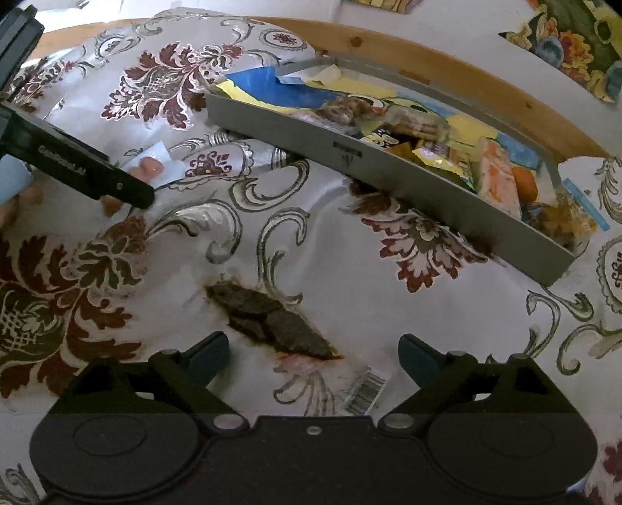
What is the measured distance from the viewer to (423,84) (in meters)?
0.337

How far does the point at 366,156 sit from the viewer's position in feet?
0.635

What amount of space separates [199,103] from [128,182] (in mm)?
188

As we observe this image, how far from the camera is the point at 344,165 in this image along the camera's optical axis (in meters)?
0.211

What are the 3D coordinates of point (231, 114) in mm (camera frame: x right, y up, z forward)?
(-80, 147, 243)

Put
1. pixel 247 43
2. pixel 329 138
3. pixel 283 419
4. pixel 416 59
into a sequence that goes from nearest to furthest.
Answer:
1. pixel 283 419
2. pixel 329 138
3. pixel 247 43
4. pixel 416 59

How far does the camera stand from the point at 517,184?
0.203 meters

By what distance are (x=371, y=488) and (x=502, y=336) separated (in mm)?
152

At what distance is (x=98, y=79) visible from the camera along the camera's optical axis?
22.4 cm

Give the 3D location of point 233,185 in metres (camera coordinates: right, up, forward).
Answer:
(-0.060, 0.062, 0.205)

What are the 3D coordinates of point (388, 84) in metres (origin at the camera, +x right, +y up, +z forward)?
(0.109, 0.273, 0.358)

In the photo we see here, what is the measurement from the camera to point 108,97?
23.6 cm

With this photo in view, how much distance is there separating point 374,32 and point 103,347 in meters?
0.524

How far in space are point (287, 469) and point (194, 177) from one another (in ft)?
0.739

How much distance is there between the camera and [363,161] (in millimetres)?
198

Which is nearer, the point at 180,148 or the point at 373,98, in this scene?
the point at 180,148

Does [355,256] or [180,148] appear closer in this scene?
[355,256]

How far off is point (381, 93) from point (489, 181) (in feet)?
0.837

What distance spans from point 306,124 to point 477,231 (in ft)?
0.487

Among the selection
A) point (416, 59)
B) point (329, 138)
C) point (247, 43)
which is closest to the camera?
point (329, 138)

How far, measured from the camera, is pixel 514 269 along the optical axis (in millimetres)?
171

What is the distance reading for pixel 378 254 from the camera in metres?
0.183

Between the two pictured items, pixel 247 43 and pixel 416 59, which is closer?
pixel 247 43
